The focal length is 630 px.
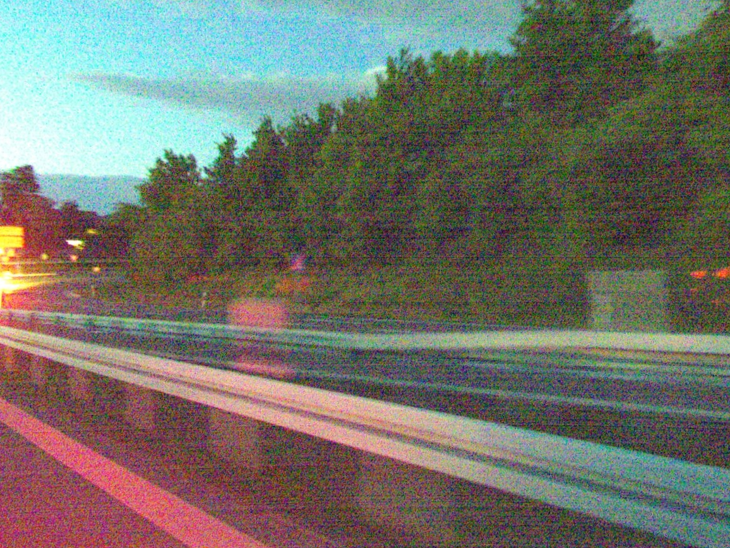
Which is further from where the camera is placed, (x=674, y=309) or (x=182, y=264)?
(x=182, y=264)

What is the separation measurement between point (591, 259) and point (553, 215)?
12.4 feet

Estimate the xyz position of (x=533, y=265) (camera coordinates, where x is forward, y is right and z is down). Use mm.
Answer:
(25158, 6926, -331)

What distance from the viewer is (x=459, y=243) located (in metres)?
28.4

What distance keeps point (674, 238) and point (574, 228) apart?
3.65 m

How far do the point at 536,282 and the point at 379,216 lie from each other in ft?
42.0

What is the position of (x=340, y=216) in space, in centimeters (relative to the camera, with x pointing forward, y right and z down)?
(3699, -137, -326)

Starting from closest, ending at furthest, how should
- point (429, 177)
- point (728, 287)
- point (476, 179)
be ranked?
point (728, 287) < point (476, 179) < point (429, 177)

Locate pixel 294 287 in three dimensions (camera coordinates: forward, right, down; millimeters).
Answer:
(36874, -3936, 757)

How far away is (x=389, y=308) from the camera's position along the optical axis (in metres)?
28.7

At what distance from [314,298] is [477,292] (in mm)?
11053

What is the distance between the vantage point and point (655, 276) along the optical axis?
802 inches

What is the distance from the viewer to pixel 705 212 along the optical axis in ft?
66.0

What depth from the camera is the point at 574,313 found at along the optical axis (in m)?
21.5

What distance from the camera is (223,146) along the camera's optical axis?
62.7 meters

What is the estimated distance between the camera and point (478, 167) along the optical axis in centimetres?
2941

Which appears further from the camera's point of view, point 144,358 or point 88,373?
point 144,358

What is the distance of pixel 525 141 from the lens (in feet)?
116

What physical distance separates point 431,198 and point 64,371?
70.4ft

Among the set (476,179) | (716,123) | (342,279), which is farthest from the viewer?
(342,279)

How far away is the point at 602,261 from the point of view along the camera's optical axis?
23.1 m

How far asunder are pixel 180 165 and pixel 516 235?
4459 centimetres

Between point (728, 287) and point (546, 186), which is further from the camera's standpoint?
point (546, 186)
